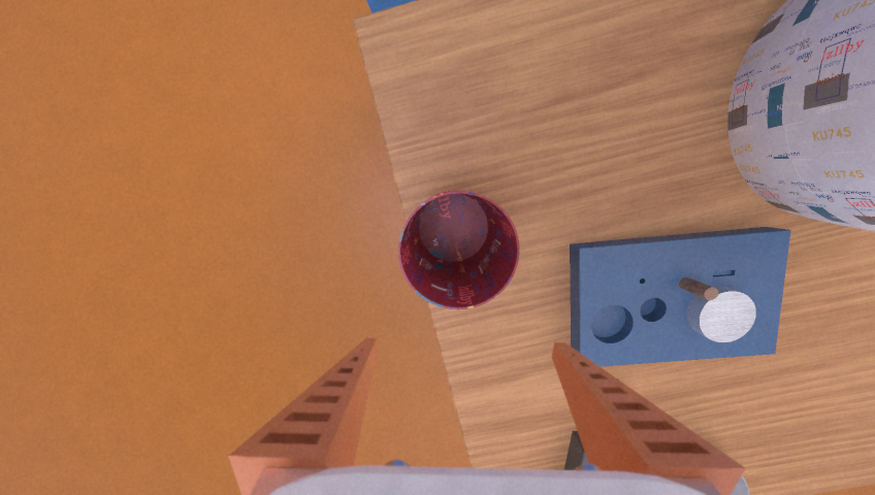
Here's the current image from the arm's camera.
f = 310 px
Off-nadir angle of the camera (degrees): 11
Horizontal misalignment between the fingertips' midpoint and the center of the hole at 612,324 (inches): 7.1
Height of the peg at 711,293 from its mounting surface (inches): 1.2
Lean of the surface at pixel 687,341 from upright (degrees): 90
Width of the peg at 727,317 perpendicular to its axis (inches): 2.0
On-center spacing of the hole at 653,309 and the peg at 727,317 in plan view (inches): 2.3
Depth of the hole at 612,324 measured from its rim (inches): 0.5
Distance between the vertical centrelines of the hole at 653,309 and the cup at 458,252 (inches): 8.4
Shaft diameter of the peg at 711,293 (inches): 0.5
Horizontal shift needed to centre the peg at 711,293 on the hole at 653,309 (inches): 1.5
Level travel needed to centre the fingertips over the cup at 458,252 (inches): 0.6
